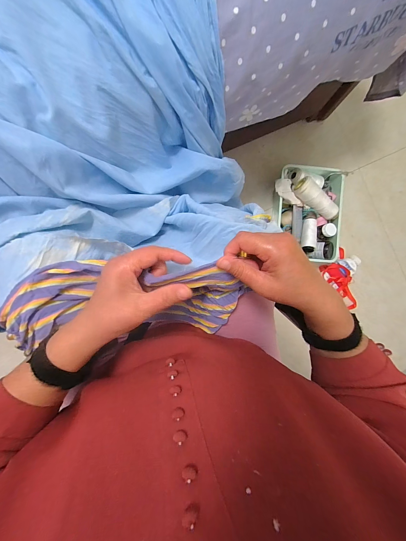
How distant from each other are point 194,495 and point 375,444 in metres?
0.151

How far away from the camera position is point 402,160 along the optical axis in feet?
2.738

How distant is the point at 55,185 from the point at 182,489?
388 millimetres

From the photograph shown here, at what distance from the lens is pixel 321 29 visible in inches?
13.82

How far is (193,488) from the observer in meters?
0.164

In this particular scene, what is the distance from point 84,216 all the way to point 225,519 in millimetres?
401

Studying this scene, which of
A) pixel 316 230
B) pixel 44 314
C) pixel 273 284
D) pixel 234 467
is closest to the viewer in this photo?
pixel 234 467

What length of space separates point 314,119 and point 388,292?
0.709 metres

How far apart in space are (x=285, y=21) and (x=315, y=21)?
0.050 metres

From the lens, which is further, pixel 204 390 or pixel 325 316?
pixel 325 316

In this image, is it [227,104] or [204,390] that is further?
[227,104]

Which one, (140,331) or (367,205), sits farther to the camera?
(367,205)

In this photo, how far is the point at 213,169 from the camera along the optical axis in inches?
16.85

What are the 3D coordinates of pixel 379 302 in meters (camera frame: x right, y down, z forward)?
(0.689, 0.125, 0.876)

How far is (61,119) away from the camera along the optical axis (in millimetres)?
311

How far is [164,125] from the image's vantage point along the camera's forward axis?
378 millimetres

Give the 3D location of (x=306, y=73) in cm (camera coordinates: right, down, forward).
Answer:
(18.4, -35.2, 40.2)

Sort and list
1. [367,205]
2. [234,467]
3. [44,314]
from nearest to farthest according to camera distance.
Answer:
[234,467] < [44,314] < [367,205]

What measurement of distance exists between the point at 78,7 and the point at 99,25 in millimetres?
30

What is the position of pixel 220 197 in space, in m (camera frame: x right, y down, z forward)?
(0.039, -0.165, 0.511)

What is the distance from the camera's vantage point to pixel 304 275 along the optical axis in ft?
0.806

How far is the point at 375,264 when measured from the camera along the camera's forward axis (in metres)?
0.859

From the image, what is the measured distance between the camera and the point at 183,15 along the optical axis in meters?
0.297
